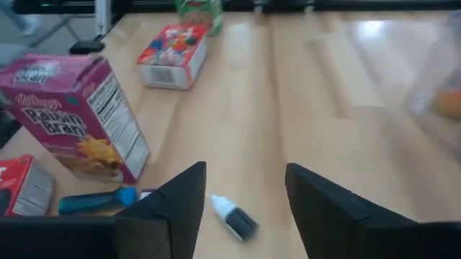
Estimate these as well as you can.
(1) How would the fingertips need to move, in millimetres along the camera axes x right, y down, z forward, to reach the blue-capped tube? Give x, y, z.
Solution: (-129, 46, 100)
